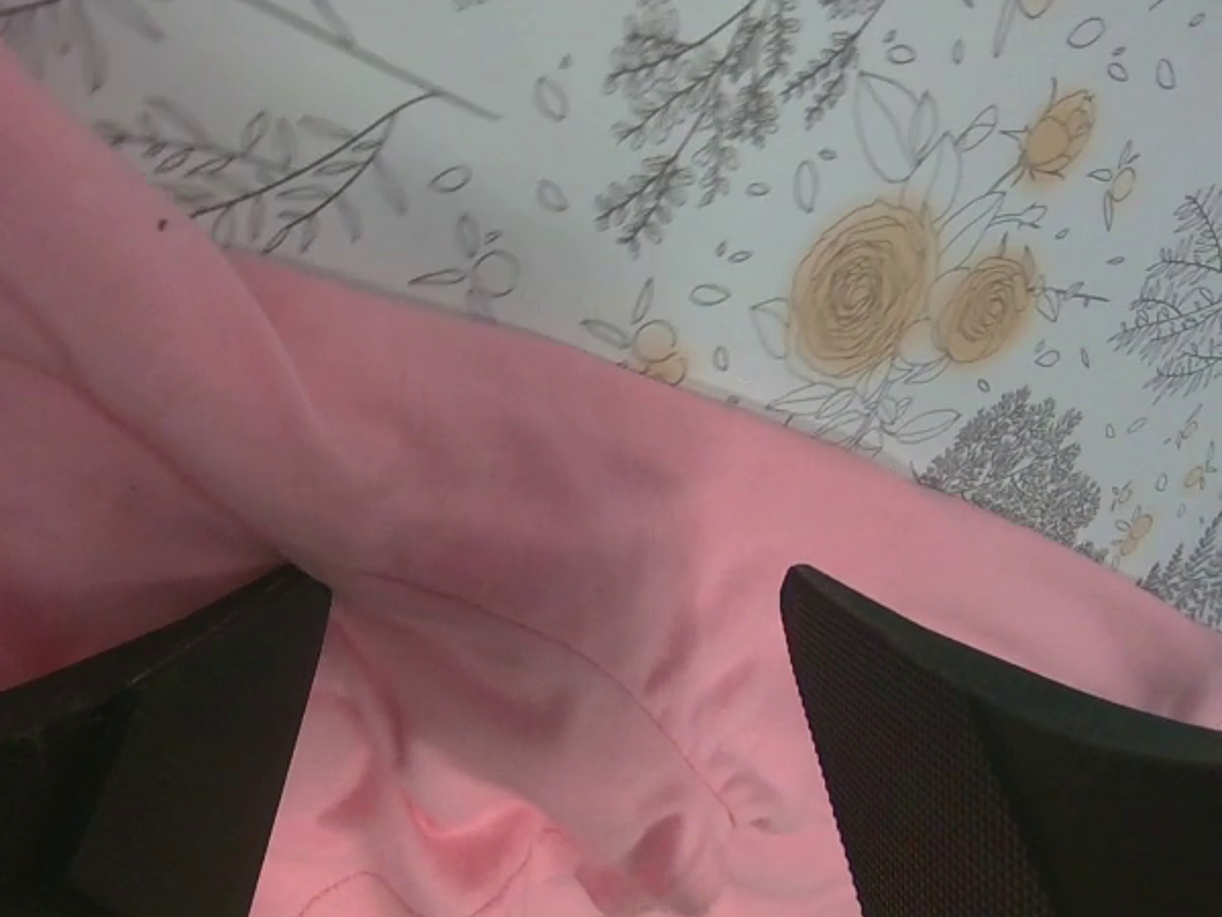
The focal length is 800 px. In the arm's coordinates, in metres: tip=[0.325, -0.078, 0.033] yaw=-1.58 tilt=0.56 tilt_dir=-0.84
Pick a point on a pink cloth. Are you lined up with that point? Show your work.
Pink cloth: pixel (554, 742)
Going straight down, the gripper lands at: (516, 540)
Offset right in the image ≈ 0.006 m
Offset up in the image ≈ -0.053 m
Image right, in the arm's axes = (cos(yaw), sin(yaw)) = (cos(-1.58), sin(-1.58)) = (-0.009, -1.000)
Image up, in the arm's axes = (-sin(yaw), cos(yaw)) = (1.000, -0.009)
Move = offset right · image right + offset up · image up = 0.006 · (-0.009, -1.000) + (-0.053) · (1.000, -0.009) = (-0.053, -0.006) m
Goal = tip + move = (0.325, -0.078) + (-0.053, -0.006) = (0.272, -0.084) m
Length of the move = √((-0.053)² + (-0.006)²) = 0.053 m
Lined up (within 0.02 m)? 0.053 ≥ 0.02, so no
